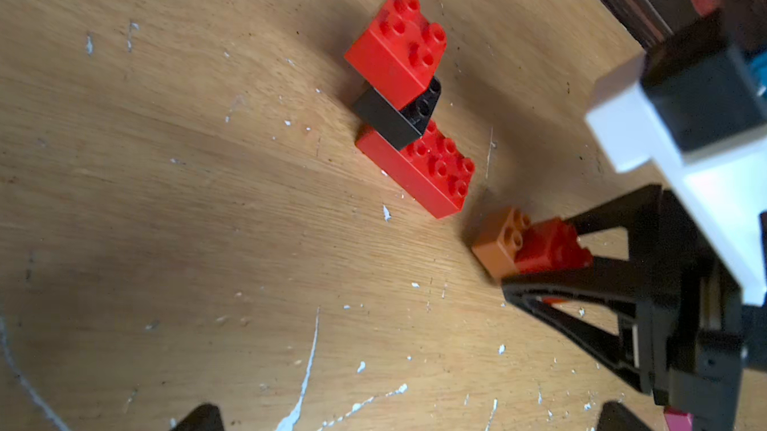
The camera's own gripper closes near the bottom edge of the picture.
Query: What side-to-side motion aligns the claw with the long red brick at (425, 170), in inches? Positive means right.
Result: 0.5
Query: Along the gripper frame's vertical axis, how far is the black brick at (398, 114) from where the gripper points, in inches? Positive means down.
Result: -1.7
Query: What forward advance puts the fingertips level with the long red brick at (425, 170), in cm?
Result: 12.1
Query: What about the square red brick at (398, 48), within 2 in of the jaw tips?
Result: No.
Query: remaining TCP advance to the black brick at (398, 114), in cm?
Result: 10.7
